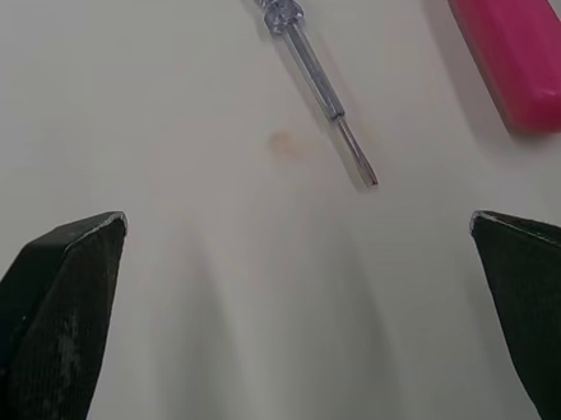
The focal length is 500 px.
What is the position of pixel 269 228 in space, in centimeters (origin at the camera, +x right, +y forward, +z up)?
(-0.3, 15.1, -0.5)

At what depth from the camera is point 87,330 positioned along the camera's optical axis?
7.8cm

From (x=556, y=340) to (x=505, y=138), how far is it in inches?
3.65

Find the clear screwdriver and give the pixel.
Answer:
(287, 18)

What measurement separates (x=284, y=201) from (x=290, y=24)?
0.201ft

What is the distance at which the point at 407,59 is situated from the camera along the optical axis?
0.16 metres

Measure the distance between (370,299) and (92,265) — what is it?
0.278ft

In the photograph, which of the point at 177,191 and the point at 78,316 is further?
the point at 177,191

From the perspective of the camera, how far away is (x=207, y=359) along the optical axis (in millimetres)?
142

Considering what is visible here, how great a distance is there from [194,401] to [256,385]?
0.057 feet

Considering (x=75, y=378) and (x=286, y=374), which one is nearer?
(x=75, y=378)

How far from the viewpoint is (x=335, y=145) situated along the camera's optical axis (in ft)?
0.52

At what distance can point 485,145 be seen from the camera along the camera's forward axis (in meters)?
0.15

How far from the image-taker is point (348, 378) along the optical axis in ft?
0.45

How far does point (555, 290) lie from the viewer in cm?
7.7

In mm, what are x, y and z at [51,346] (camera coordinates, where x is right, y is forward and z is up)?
(-30, 65, -18)

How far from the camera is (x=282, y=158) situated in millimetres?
157

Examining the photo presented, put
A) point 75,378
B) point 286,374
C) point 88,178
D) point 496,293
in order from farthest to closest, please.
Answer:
1. point 88,178
2. point 286,374
3. point 496,293
4. point 75,378
